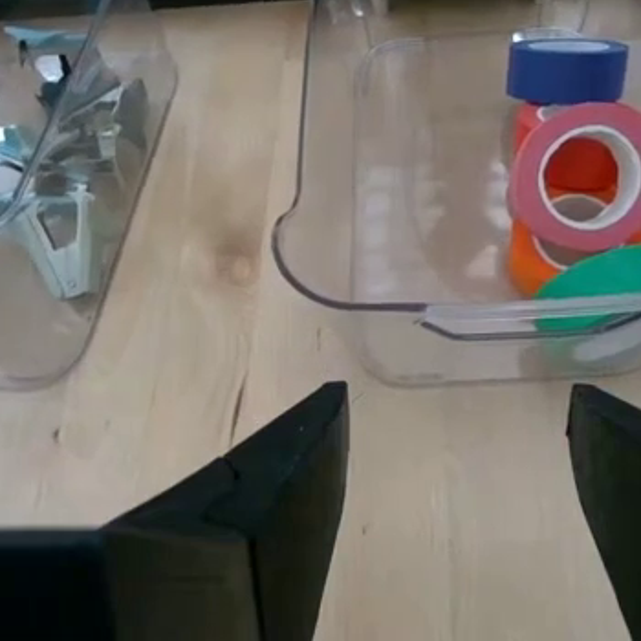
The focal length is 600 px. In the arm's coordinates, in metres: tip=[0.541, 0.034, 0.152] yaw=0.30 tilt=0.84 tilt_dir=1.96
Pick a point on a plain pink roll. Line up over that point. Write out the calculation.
Plain pink roll: at (607, 121)
Where the gripper would land: (467, 524)
Error right in the image ≈ 0.065 m
Error up in the image ≈ 0.150 m
Image right, in the arm's axes = (cos(yaw), sin(yaw)) = (cos(0.30), sin(0.30)) = (0.955, 0.296)
Image up, in the arm's axes = (-sin(yaw), cos(yaw)) = (-0.296, 0.955)
Move = error right × image right + error up × image up = 0.065 × (0.955, 0.296) + 0.150 × (-0.296, 0.955) = (0.018, 0.162) m
New position = tip + move = (0.541, 0.034) + (0.018, 0.162) = (0.559, 0.196) m
Distance to move = √(0.018² + 0.162²) = 0.163 m
Lined up already (within 0.02 m)? 0.163 ≥ 0.02, so no
